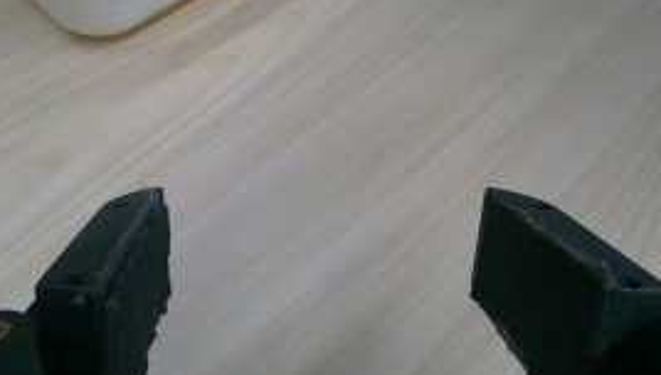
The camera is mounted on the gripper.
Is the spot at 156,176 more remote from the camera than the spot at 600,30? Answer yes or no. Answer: No.
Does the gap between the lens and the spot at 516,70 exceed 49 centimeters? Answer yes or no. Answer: No.
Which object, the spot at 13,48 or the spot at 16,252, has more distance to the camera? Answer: spot at 13,48
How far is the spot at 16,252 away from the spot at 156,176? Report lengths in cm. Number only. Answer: 5.1
